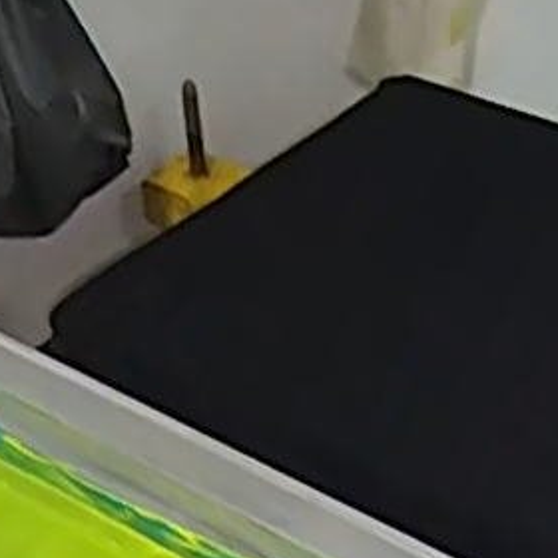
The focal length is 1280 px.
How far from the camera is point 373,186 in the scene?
0.667m

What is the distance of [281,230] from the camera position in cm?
71.0

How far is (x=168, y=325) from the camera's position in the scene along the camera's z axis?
78.7cm

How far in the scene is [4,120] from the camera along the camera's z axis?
82.4 centimetres

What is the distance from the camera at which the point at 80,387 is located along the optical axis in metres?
0.739

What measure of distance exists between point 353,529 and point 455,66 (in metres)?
0.770

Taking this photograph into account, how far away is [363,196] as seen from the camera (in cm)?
67.1

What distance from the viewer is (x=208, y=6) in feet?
4.044

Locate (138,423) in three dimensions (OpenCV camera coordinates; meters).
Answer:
(-0.076, 0.080, 0.713)

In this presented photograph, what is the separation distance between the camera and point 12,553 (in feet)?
2.204

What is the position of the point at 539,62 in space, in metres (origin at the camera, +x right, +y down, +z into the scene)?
(0.270, -0.225, 1.326)

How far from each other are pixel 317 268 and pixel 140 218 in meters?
0.360

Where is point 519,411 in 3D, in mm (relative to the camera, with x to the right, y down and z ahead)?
(125, 69, 657)

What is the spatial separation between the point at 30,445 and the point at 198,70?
0.584 meters

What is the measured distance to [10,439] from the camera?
0.739 metres
